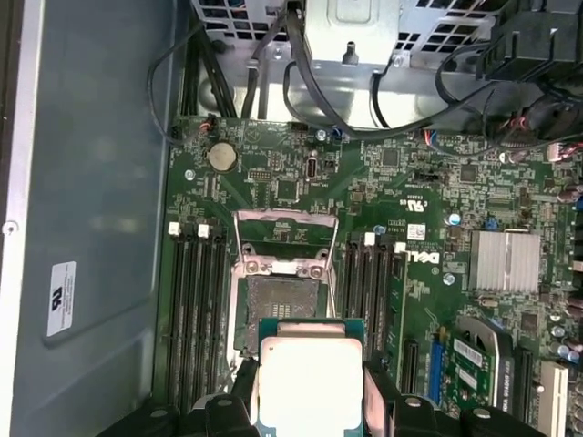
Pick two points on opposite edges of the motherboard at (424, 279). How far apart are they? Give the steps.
Real size ≈ 30.5 cm
Edge pixels: (160, 261), (574, 290)
Apparent size = sqrt((574 - 160)^2 + (290 - 261)^2) = 415 px
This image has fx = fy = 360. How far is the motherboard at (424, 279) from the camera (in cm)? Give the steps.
Distance = focal length * real size / apparent size = 360 * 30.5 / 415 = 26.5 cm
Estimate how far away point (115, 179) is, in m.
0.195
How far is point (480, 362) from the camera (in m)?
0.203
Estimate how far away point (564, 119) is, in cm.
26.0
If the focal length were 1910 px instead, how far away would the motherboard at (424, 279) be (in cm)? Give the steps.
Distance = focal length * real size / apparent size = 1910 * 30.5 / 415 = 140.4 cm
